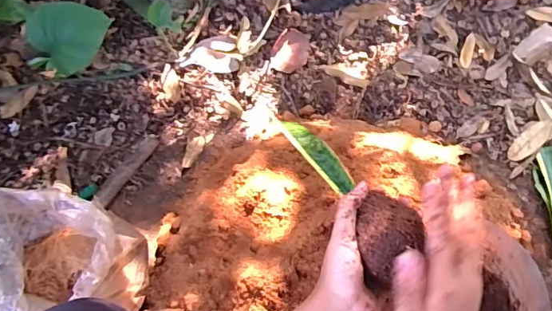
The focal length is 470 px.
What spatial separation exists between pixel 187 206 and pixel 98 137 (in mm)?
269

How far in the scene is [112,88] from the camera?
3.556ft

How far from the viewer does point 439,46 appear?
1.024m

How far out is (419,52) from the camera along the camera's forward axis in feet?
3.385

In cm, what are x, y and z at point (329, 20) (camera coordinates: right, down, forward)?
(12.5, -31.7, 108.5)

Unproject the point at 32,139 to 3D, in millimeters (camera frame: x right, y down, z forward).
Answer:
(-513, -35, 1044)

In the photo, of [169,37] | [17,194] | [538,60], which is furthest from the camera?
[169,37]

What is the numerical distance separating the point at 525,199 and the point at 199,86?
2.413ft

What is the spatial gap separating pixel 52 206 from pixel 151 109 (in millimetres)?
386

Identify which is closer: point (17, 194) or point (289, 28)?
point (17, 194)

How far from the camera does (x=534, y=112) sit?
36.45 inches

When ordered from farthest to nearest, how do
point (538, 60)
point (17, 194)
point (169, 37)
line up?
point (169, 37) → point (538, 60) → point (17, 194)

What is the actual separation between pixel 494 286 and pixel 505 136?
15.30 inches

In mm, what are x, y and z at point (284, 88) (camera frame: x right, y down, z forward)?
(21, -151, 1063)

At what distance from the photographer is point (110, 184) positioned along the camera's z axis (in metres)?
0.997

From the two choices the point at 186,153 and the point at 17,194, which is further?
the point at 186,153

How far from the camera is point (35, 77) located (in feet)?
3.604

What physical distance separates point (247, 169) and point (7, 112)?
57.8 centimetres

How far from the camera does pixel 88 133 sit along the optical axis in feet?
3.455

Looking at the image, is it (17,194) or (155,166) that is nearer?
(17,194)

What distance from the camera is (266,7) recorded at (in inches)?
42.97

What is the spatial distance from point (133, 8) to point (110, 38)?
9.5cm

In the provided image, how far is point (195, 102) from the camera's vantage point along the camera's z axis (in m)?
1.087
